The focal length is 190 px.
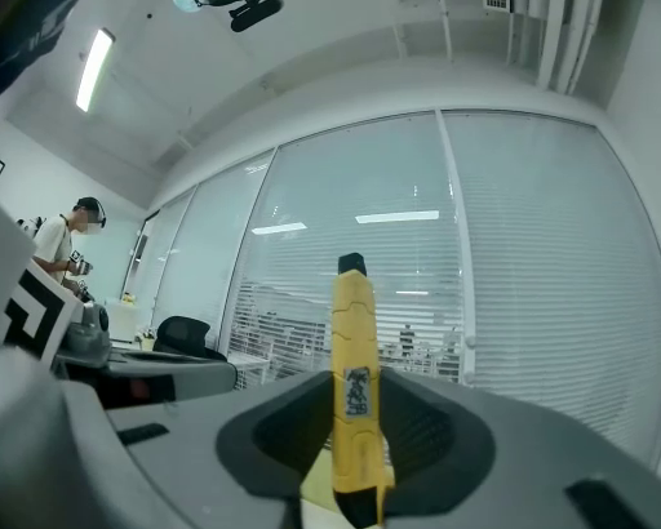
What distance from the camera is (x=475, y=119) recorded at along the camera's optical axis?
28.10 inches

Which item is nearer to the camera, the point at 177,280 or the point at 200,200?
the point at 177,280

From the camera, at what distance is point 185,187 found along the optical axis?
1.923 m

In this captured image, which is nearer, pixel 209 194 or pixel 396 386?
pixel 396 386

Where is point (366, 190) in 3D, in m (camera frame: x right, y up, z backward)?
(0.153, 0.333, -0.831)

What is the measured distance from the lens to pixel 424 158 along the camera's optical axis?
2.499 ft

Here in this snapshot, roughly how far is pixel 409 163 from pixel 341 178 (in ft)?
1.090

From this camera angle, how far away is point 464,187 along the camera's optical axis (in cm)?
62.9

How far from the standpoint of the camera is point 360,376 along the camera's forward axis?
9.7cm

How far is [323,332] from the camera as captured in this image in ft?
2.287

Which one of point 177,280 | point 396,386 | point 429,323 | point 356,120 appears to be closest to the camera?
point 396,386

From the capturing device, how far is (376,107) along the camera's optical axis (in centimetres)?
103.5

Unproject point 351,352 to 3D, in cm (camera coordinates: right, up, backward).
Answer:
(1.1, -5.0, -10.3)

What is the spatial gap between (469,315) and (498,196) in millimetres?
477

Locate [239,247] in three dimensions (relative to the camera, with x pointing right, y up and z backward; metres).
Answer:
(-0.502, 0.098, -1.044)

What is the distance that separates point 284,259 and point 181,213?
1.630 meters

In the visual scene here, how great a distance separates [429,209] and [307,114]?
4.288ft

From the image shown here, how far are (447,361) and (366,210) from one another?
2.094 feet

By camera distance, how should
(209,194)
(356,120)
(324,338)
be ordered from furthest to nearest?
1. (209,194)
2. (356,120)
3. (324,338)

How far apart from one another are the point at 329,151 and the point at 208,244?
3.197 ft

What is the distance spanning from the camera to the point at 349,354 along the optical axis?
0.338 feet

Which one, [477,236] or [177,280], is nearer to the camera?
[477,236]

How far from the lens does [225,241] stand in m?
1.144
